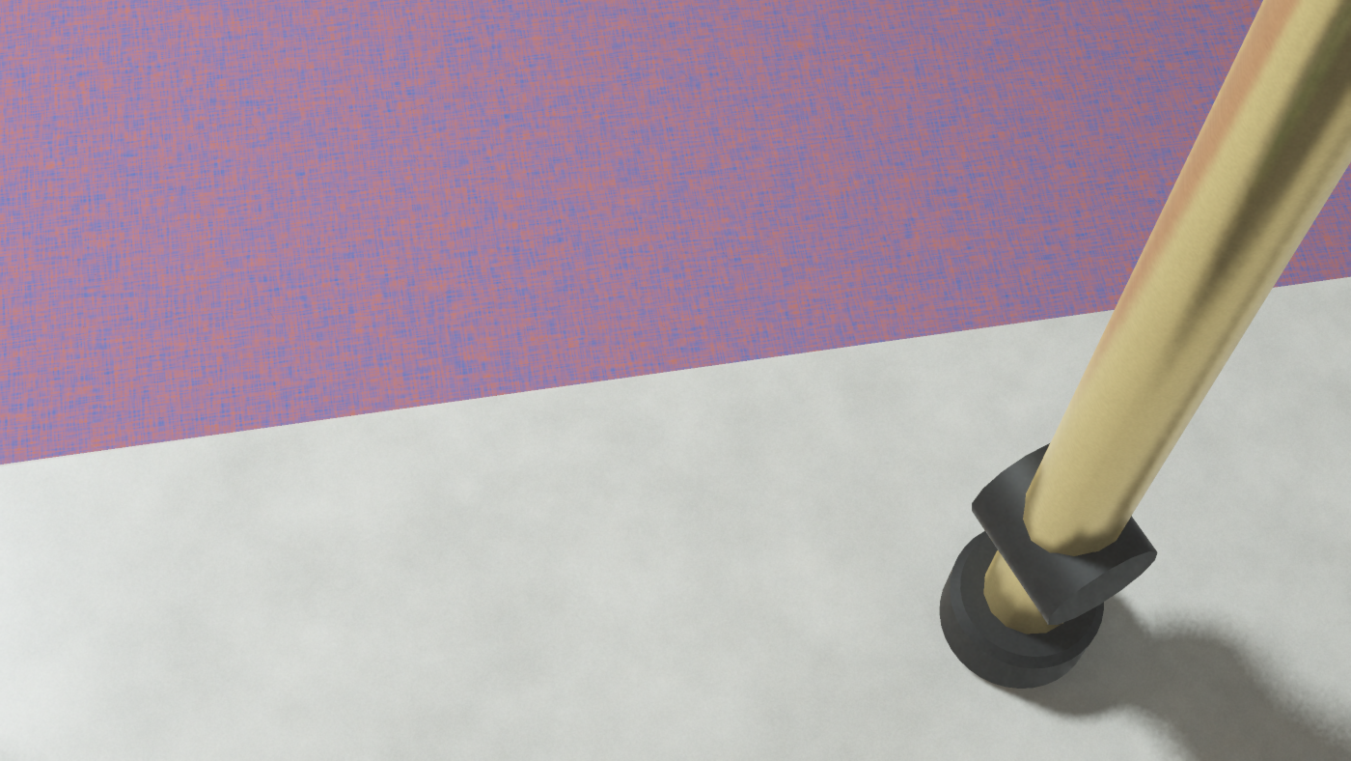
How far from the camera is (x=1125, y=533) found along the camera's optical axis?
2.462ft

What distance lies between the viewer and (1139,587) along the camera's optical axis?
87.5cm

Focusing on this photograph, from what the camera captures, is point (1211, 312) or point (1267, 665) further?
point (1267, 665)

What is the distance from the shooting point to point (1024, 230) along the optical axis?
1723 millimetres

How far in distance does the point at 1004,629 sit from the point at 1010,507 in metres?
0.09

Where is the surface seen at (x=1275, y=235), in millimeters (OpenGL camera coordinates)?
(168, 41, -532)

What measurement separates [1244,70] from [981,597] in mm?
381

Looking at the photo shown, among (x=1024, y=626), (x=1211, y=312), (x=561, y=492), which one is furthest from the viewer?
(x=561, y=492)

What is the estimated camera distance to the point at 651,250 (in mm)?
1695

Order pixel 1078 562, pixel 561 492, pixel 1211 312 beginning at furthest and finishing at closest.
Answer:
1. pixel 561 492
2. pixel 1078 562
3. pixel 1211 312

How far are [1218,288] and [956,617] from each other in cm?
30.3

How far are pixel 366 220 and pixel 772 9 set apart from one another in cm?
44.8

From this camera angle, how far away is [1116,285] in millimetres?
1700

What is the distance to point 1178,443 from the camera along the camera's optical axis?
2.986ft

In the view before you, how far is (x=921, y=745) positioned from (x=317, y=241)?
0.99m

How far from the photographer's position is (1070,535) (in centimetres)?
73.1

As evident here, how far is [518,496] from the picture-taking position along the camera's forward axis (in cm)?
88.2

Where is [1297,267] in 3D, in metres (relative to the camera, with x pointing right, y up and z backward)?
(0.563, 0.103, -1.718)

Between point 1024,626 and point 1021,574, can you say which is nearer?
point 1021,574

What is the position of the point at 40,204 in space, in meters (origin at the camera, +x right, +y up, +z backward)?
(-0.566, 0.157, -1.688)

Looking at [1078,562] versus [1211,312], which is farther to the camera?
[1078,562]

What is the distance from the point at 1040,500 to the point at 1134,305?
15.0 centimetres

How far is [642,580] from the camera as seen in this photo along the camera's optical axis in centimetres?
86.5
